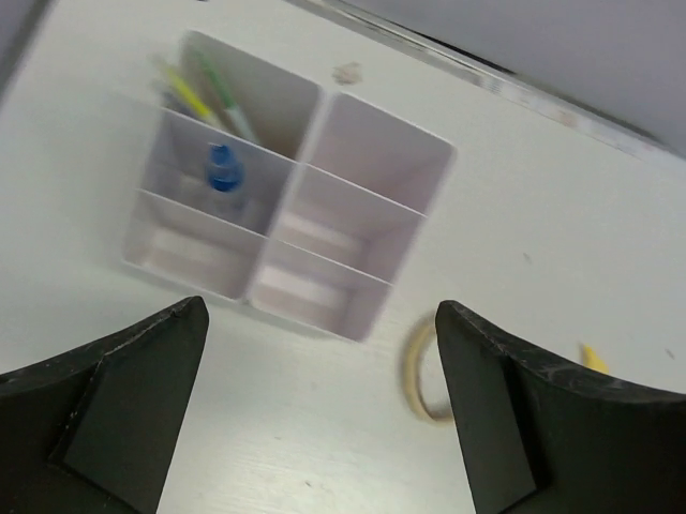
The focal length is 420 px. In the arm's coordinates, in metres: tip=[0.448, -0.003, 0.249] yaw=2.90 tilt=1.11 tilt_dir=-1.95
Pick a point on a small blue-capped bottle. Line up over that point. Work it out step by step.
Small blue-capped bottle: pixel (225, 170)
Where the gripper would land: (259, 331)
Offset right in the image: about -0.036 m
Offset up in the image: about 0.093 m
Image right, in the arm's axes = (cos(yaw), sin(yaw)) = (cos(2.90), sin(2.90)) = (-0.971, 0.239)
Image up, in the arm's axes = (-sin(yaw), cos(yaw)) = (-0.239, -0.971)
Move = offset right * image right + offset up * image up = -0.036 * (-0.971, 0.239) + 0.093 * (-0.239, -0.971) = (0.013, -0.099) m
Goal = tip + move = (0.448, -0.003) + (0.013, -0.099) = (0.461, -0.102) m
Length of the move = sqrt(0.013^2 + (-0.099)^2) = 0.100 m
Lined up before moving (within 0.02 m)? 0.100 >= 0.02, so no
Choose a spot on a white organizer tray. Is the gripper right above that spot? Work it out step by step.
White organizer tray: pixel (332, 236)
Where the gripper would land: (259, 331)
Offset right in the image: about 0.062 m
Offset up in the image: about 0.087 m
Image right, in the arm's axes = (cos(yaw), sin(yaw)) = (cos(2.90), sin(2.90)) = (-0.971, 0.239)
Image up, in the arm's axes = (-sin(yaw), cos(yaw)) = (-0.239, -0.971)
Move = offset right * image right + offset up * image up = 0.062 * (-0.971, 0.239) + 0.087 * (-0.239, -0.971) = (-0.081, -0.070) m
Goal = tip + move = (0.448, -0.003) + (-0.081, -0.070) = (0.367, -0.073) m
Length of the move = sqrt((-0.081)^2 + (-0.070)^2) = 0.107 m
Lined up (within 0.02 m)? 0.107 >= 0.02, so no
